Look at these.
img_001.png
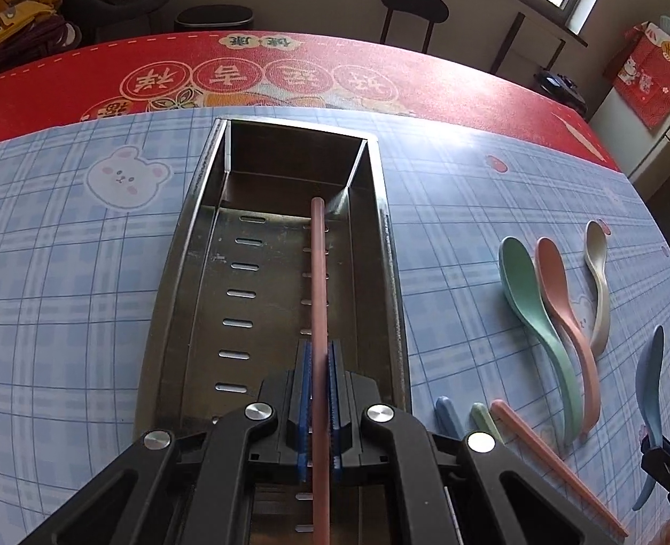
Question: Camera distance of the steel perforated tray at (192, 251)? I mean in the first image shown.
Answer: Roughly 5.2 inches.

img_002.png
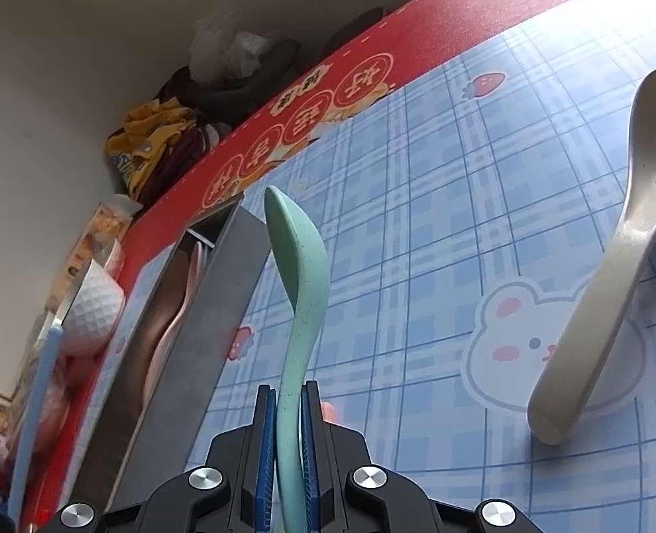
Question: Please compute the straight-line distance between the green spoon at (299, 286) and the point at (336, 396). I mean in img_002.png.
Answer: Roughly 2.8 inches.

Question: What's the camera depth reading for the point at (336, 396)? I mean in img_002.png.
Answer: Roughly 6.8 inches.

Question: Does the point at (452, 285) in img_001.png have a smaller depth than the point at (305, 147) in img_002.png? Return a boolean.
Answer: True

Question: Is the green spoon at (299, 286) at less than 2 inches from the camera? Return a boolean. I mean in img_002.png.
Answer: False

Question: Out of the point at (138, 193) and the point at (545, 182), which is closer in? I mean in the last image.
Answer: The point at (545, 182).

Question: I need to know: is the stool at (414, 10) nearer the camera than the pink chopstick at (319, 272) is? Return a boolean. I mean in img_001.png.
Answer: False

